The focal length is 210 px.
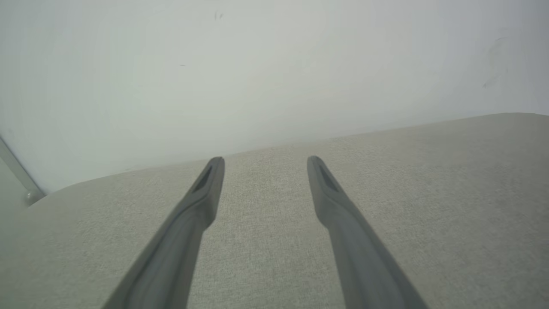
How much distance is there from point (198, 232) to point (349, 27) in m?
0.57

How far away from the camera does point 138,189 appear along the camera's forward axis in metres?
0.34

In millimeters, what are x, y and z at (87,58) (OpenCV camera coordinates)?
(-448, -211, 478)

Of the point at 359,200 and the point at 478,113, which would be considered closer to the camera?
the point at 359,200

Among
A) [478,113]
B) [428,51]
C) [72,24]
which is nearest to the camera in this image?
[72,24]

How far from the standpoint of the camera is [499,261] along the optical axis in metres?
0.17

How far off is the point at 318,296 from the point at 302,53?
1.637 feet

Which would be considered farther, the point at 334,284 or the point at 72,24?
the point at 72,24

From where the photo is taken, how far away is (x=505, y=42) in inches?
21.54

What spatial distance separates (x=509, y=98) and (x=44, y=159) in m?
1.45

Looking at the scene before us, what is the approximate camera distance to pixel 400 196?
25.1 cm

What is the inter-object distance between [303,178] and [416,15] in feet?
1.70

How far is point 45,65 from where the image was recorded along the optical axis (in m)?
0.47

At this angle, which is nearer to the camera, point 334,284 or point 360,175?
point 334,284

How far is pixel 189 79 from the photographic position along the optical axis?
0.52 meters

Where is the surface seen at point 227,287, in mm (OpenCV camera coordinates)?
(-42, 124, 180)

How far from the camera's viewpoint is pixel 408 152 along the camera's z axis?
337 mm

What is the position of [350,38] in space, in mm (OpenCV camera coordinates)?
(186, -267, 513)

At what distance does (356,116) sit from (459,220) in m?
0.43

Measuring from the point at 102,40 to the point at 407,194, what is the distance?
2.202 feet

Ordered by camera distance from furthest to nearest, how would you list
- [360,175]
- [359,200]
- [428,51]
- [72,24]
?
1. [428,51]
2. [72,24]
3. [360,175]
4. [359,200]

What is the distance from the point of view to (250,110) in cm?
57.0

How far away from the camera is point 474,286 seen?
0.16m
